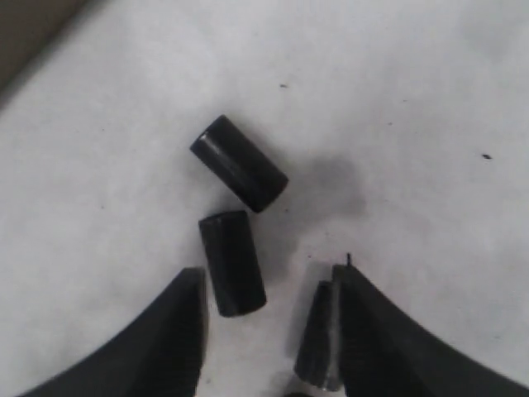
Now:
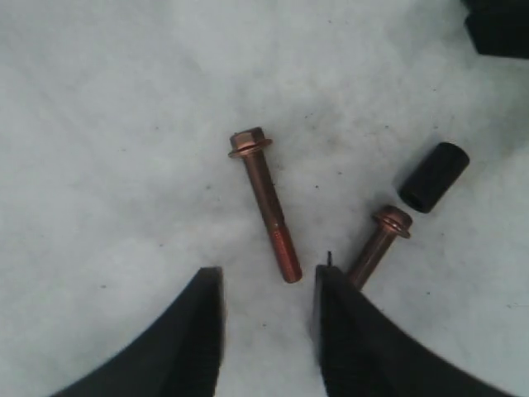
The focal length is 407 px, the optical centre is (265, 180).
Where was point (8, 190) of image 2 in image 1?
out of view
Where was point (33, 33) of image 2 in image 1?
out of view
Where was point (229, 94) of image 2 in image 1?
[32, 355]
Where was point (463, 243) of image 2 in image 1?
hidden
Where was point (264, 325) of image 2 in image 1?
out of view
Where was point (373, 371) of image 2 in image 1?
on the gripper
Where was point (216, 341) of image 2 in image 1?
on the gripper
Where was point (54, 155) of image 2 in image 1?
out of view
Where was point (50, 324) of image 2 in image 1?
out of view
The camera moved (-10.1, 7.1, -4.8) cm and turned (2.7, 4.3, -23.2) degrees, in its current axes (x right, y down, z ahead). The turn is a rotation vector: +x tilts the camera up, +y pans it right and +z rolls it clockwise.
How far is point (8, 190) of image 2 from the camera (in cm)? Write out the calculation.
In image 1: out of view, so can't triangulate
Estimated depth ≈ 16.9 cm
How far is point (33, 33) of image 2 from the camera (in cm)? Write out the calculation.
In image 1: out of view, so can't triangulate
Estimated depth ≈ 17.1 cm
